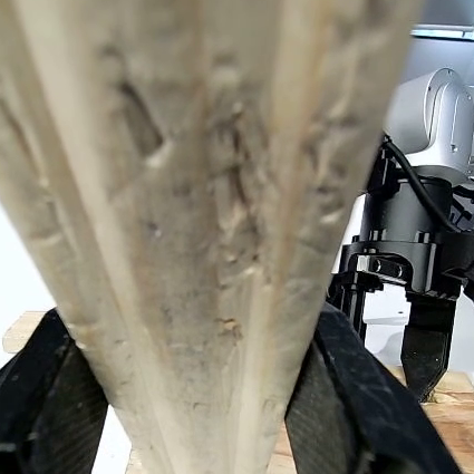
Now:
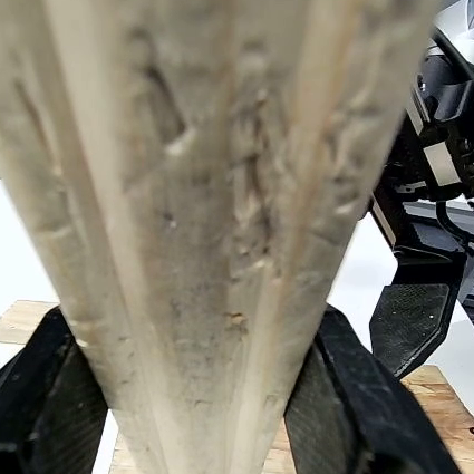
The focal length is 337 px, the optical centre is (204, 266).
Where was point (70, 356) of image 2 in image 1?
on the gripper
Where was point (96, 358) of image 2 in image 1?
on the gripper
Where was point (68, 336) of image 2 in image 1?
on the gripper
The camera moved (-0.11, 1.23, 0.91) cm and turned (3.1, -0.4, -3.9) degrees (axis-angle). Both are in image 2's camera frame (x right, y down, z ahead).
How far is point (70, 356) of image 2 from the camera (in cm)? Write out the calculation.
In image 1: it moves with the camera, so can't triangulate
Estimated depth ≈ 6.3 cm
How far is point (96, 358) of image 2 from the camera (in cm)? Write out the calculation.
In image 1: it moves with the camera, so can't triangulate
Estimated depth ≈ 6.4 cm
